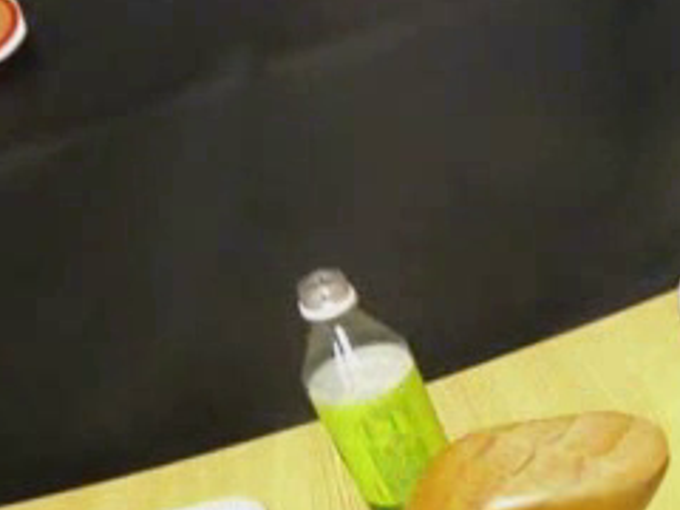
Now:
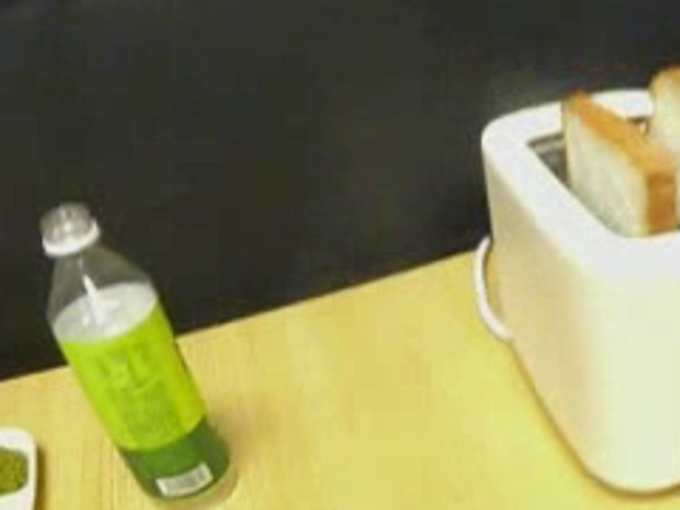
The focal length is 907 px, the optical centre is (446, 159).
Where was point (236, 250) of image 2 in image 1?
[446, 304]
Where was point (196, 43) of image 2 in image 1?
[398, 104]
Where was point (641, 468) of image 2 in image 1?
out of view
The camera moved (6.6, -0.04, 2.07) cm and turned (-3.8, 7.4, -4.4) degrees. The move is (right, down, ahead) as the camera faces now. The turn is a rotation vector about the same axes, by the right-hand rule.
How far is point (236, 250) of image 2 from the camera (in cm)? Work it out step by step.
Same point in image 1: (446, 304)
Lens distortion: too large to triangulate
Depth: about 71.5 cm
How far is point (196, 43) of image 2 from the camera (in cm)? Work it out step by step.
Same point in image 1: (398, 104)
Lens distortion: too large to triangulate
Depth: about 64.4 cm
